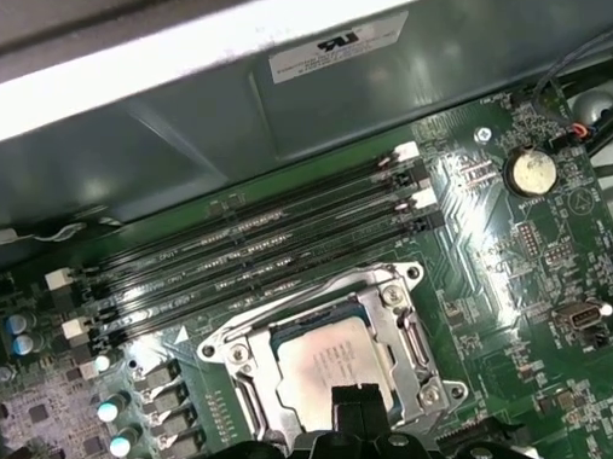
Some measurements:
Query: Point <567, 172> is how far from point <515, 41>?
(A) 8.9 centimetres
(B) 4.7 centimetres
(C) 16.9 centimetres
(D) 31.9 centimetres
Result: (A)
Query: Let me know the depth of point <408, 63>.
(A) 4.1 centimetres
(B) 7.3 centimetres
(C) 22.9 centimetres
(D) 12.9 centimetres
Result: (D)
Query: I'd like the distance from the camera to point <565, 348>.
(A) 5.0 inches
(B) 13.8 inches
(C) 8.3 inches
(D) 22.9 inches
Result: (C)
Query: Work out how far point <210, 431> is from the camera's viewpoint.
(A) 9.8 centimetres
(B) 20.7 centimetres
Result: (B)
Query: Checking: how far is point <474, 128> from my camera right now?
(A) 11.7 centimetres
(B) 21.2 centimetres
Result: (B)
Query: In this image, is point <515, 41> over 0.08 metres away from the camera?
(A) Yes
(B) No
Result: (A)
